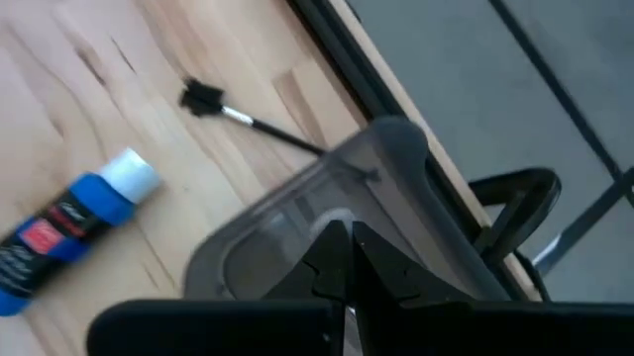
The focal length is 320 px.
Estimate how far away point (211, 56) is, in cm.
23.0
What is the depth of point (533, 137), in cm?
142.6
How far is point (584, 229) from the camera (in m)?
1.420
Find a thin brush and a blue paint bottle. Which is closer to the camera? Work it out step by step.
Thin brush: pixel (249, 119), depth ~ 22.6 cm
Blue paint bottle: pixel (69, 229), depth ~ 16.3 cm
Comparison: 16.3 < 22.6
Answer: blue paint bottle
